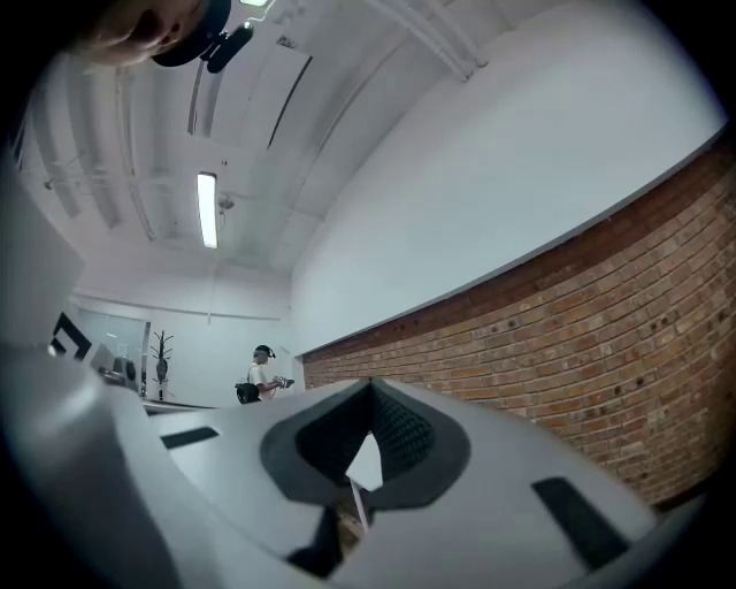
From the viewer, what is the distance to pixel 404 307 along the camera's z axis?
3.359ft

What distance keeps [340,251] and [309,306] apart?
3.410ft

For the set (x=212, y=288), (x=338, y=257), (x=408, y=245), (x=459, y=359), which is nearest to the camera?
(x=459, y=359)

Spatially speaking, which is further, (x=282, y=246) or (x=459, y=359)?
(x=282, y=246)

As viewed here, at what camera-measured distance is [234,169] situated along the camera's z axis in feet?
4.808

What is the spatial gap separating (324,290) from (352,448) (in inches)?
79.24

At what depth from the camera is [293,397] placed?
0.077 m

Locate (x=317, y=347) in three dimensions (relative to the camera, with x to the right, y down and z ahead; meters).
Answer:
(-0.648, 0.673, 2.089)

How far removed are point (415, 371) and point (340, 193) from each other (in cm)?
216.4

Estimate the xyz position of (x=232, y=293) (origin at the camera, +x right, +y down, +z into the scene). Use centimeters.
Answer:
(-258.1, -1.2, 279.5)

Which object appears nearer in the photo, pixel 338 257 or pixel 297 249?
pixel 338 257

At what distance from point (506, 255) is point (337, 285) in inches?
57.75

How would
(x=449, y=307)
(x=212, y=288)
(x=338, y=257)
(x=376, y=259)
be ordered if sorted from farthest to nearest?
(x=212, y=288) → (x=338, y=257) → (x=376, y=259) → (x=449, y=307)

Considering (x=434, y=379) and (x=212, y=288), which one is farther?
(x=212, y=288)

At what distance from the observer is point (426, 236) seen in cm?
94.6

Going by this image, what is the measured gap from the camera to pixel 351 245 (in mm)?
1637

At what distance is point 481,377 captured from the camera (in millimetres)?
733

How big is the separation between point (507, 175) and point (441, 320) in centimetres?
82.8

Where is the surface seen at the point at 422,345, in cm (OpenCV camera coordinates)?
(33.5, 32.3, 104.7)

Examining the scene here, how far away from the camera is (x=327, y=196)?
208.5cm

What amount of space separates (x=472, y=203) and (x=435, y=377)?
0.977 meters

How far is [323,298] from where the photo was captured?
79.87 inches

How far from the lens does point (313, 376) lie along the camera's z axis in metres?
2.470
